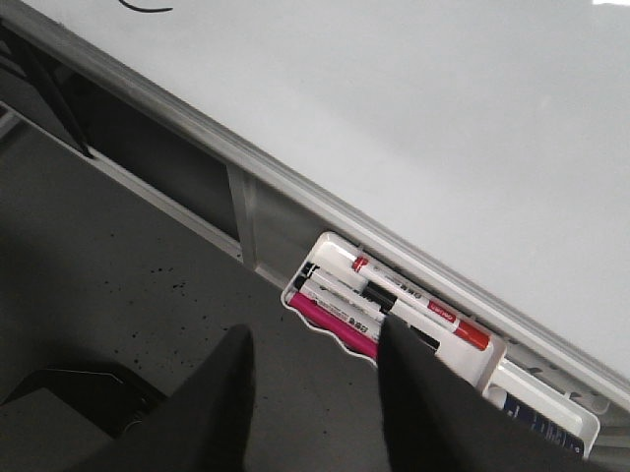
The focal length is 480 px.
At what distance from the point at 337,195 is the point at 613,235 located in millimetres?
161

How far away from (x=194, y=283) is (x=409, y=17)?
1.01 metres

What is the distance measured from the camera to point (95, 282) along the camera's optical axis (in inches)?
45.13

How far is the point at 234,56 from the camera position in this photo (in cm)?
30.9

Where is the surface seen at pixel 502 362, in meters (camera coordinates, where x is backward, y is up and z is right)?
(-0.463, -0.130, 0.175)

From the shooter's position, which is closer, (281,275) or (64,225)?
(281,275)

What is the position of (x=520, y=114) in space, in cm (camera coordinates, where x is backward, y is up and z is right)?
(-25.2, 5.8, 10.4)

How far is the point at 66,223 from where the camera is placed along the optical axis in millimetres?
1193

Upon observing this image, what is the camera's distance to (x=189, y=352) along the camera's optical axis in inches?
43.56

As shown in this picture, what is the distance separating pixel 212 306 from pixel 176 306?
0.269ft

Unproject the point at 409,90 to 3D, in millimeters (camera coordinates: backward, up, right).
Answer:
(-271, 76, 51)

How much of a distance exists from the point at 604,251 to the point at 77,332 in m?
1.11

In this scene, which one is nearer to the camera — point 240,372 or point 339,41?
point 240,372

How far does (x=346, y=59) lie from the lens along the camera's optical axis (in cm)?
27.9

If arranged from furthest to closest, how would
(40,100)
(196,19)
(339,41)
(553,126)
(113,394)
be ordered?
1. (113,394)
2. (40,100)
3. (196,19)
4. (339,41)
5. (553,126)

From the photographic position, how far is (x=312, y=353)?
3.716 ft

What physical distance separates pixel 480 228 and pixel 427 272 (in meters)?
0.05

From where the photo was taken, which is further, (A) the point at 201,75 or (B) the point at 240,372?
(A) the point at 201,75

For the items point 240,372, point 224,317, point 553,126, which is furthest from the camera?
point 224,317

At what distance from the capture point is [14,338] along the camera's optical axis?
1.08m

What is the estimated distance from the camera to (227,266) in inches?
46.85

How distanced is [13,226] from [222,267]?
1.686 feet

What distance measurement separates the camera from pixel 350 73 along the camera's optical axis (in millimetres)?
281
